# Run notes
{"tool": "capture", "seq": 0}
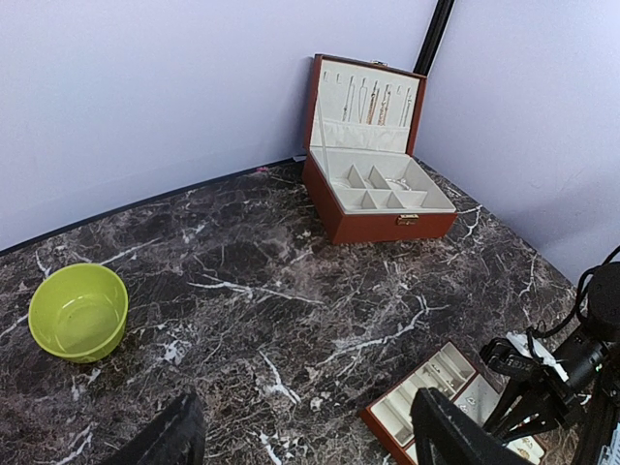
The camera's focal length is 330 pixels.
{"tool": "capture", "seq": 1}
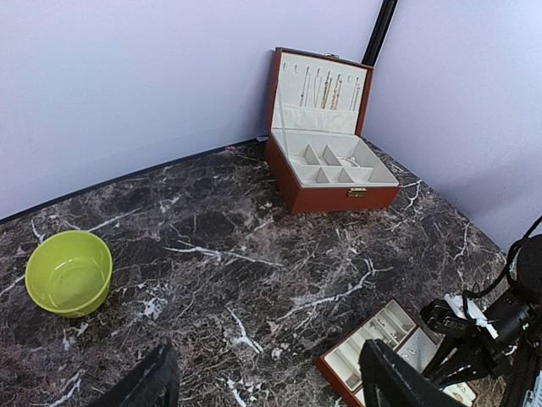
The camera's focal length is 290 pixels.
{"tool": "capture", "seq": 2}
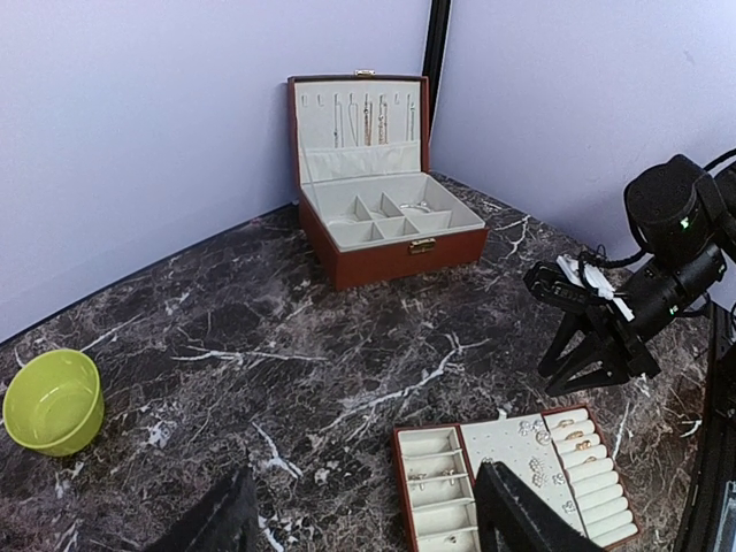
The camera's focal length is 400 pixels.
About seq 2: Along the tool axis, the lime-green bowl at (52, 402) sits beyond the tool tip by sixteen centimetres.
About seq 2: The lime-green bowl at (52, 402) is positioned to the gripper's left.
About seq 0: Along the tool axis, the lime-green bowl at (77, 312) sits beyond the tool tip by eighteen centimetres.
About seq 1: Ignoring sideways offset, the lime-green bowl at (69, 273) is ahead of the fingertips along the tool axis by eighteen centimetres.
